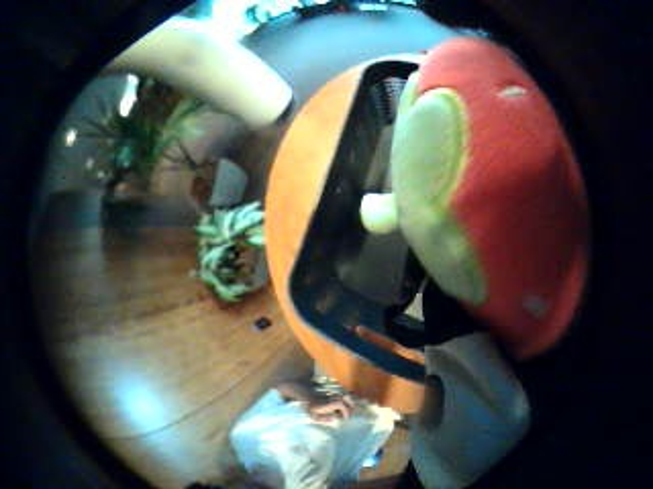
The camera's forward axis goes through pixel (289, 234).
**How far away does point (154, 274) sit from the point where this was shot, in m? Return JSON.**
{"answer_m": 0.805}

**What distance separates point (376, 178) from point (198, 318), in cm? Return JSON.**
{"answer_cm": 97.1}

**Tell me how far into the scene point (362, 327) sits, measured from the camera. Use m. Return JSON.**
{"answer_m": 0.200}

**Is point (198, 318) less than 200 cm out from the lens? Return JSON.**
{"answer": true}

